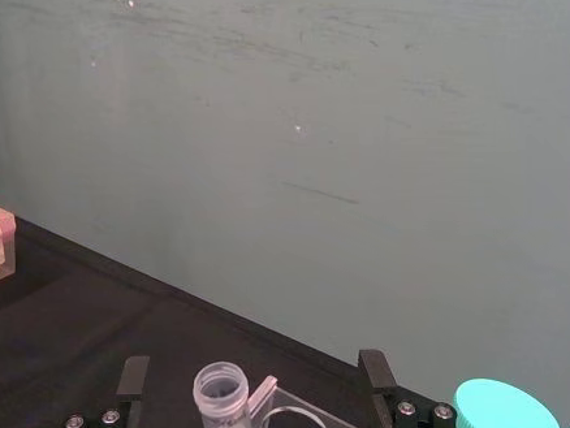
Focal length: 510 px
**Question:** Quick one: depth of the test tube at (223,416)? A rough figure will do.
**Answer:** 176 millimeters

**Question:** What's the distance to the surface at (151,302) from the camera position? A rough figure will do.
**Answer:** 407 millimeters

**Question:** distance from the surface at (64,241) to the surface at (103,359)? A rough figure will do.
**Answer:** 168 millimeters

**Question:** depth from camera for the surface at (349,14)
A rough figure will do.
**Answer:** 646 millimeters

